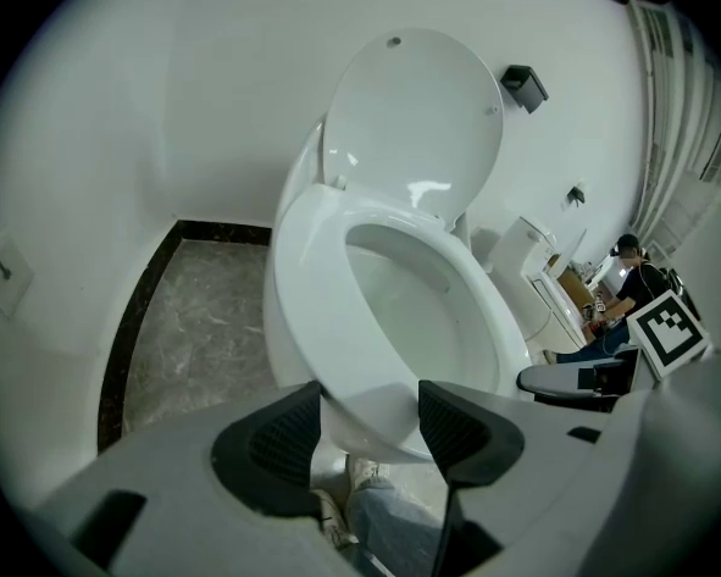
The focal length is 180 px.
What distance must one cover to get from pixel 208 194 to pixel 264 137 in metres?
0.290

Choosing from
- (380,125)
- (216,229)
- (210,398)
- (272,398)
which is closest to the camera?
(272,398)

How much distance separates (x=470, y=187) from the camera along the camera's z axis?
1.158 ft

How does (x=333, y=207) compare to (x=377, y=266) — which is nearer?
(x=333, y=207)

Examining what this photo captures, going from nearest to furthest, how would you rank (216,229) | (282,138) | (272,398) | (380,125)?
(272,398), (380,125), (282,138), (216,229)

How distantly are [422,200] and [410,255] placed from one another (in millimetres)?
128

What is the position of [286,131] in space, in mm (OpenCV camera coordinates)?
(-237, -494, 456)

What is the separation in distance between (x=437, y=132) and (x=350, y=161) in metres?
0.190

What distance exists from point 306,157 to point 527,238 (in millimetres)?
1017

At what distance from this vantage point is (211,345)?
0.429m

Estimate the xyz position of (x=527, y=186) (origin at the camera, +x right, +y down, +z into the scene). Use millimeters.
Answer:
(959, -606, 753)

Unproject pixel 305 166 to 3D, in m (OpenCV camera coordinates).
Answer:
(-0.093, -0.204, 0.271)

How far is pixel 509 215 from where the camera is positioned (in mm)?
916

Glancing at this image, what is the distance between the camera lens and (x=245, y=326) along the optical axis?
1.649 feet

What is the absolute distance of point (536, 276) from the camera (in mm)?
700

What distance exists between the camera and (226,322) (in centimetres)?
48.6

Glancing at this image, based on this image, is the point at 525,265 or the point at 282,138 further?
the point at 525,265

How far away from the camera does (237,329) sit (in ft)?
1.597

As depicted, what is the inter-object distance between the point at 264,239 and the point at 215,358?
1.634 ft

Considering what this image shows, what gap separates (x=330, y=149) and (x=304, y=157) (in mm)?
52

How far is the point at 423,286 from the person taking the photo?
0.410 meters

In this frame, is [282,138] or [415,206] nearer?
[415,206]

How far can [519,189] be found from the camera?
0.770 metres
